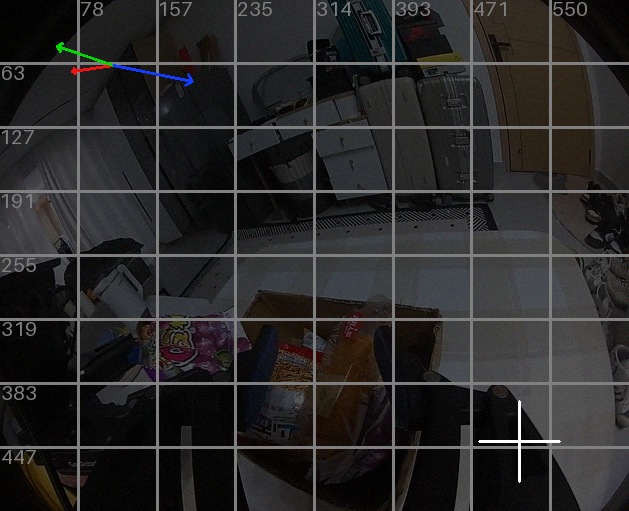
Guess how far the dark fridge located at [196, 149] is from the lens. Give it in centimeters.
Approximately 165 cm
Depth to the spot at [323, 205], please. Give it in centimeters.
Approximately 176 cm
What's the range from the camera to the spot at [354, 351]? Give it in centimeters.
Approximately 15 cm
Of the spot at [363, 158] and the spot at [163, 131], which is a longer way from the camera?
The spot at [163, 131]
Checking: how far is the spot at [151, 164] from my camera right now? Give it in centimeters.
Approximately 201 cm
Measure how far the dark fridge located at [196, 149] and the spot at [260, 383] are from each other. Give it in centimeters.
Approximately 219 cm
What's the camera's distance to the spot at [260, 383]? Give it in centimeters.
Approximately 8 cm
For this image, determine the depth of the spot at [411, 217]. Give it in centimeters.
Approximately 131 cm
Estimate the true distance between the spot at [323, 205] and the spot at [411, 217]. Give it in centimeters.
Approximately 70 cm
